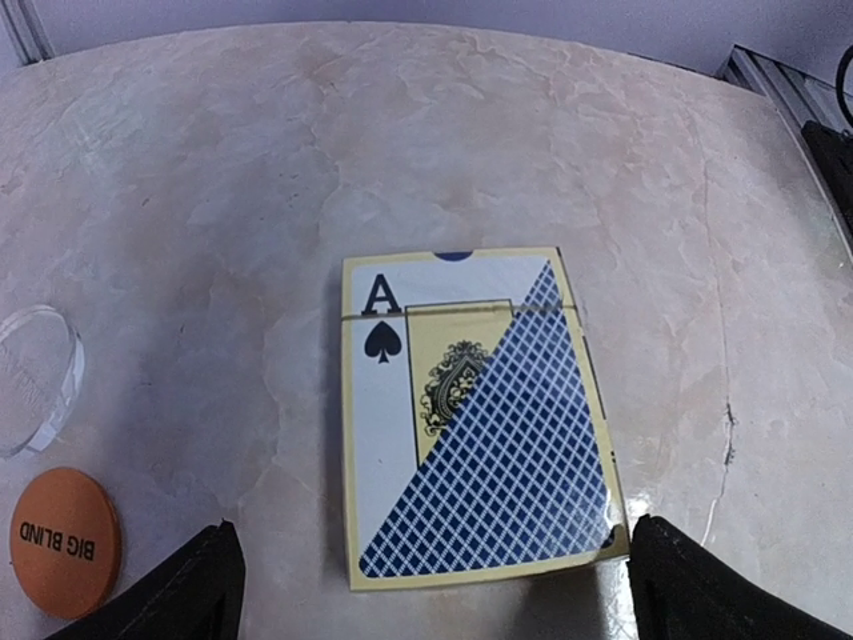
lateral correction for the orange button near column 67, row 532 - left
